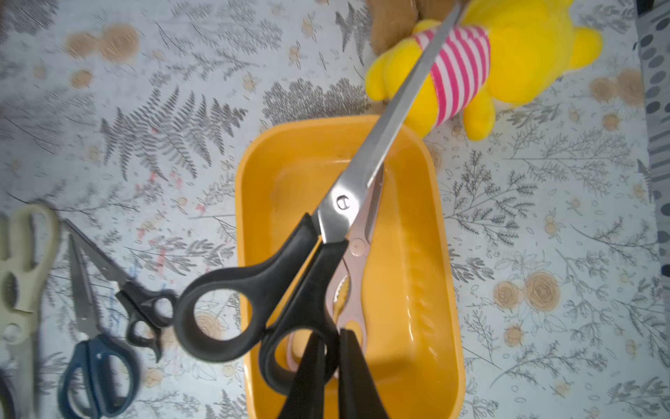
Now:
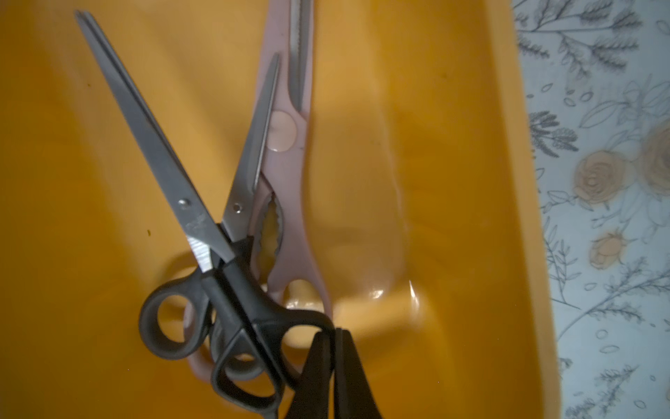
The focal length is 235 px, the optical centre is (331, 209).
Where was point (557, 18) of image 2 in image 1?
[481, 219]
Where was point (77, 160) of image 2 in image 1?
[269, 244]
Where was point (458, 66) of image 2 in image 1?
[432, 249]
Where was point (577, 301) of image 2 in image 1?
[499, 364]
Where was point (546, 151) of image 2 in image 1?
[479, 276]
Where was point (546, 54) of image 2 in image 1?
[477, 233]
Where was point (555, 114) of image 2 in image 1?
[482, 260]
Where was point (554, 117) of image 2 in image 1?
[482, 261]
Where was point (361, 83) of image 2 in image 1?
[395, 232]
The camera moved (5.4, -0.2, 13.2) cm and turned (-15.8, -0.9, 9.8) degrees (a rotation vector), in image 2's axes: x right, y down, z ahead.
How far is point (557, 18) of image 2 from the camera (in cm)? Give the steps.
Match in image 1: (481, 219)
Lens distortion: small, but non-square pixels can throw off triangulation
Depth by eye ≈ 11.2 cm
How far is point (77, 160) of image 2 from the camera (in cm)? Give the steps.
Match in image 1: (269, 244)
Lens distortion: small
Without the rotation = (269, 244) rotated by (15.8, 0.9, -9.8) degrees = (275, 189)
Shift in x = 275 − 77 = 198 px
Pixels from centre = 275 − 331 = -56 px
Depth = (focal length × move right − pixels from centre × move ahead) ÷ shift = (235 × 5.4 − (-56) × 13.2) ÷ 198 = (1269 − (-739.2)) ÷ 198 = 2008.2 ÷ 198 = 10.1 cm
